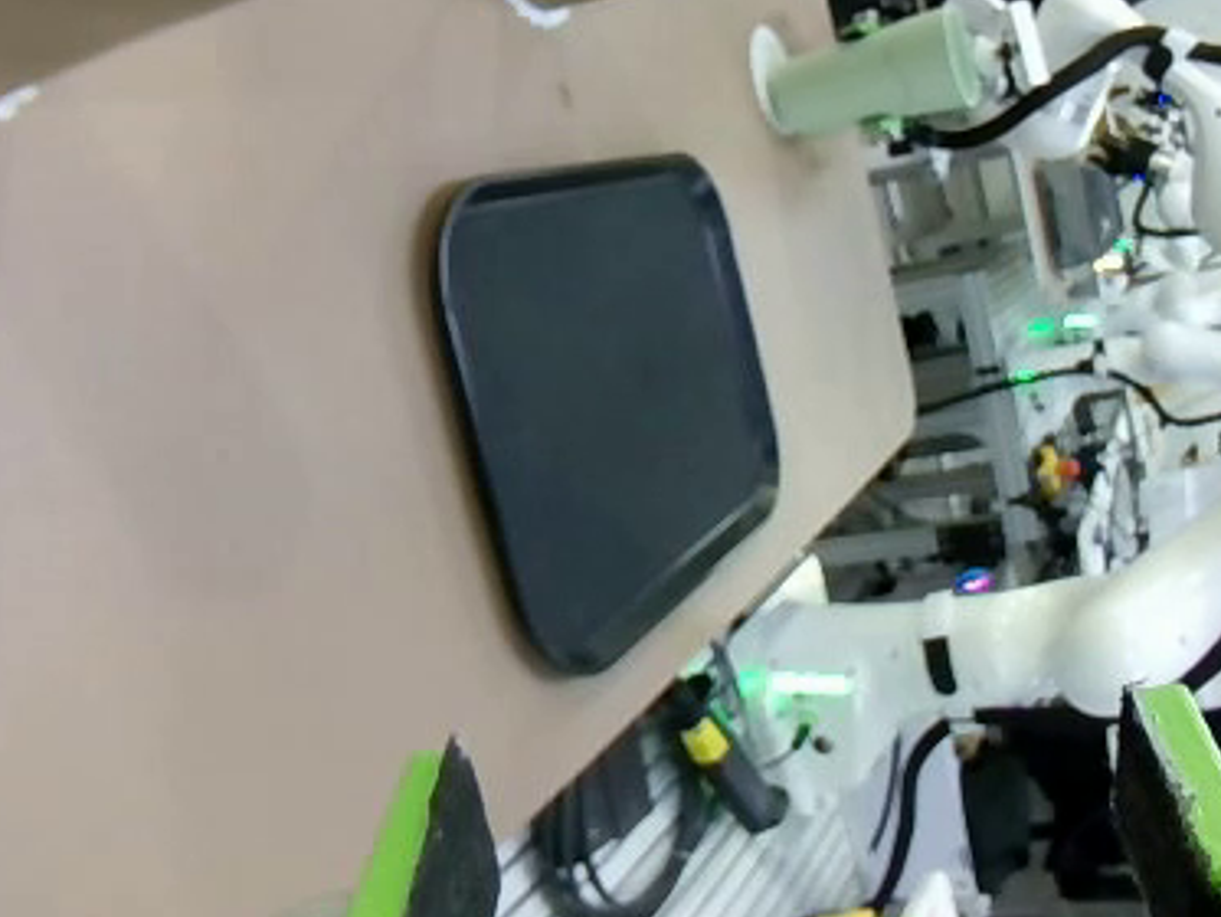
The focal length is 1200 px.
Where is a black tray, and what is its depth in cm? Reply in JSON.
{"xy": [603, 368], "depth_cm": 68.8}
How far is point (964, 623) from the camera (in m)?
1.07
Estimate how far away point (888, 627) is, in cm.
109.3
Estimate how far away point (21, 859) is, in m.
0.30
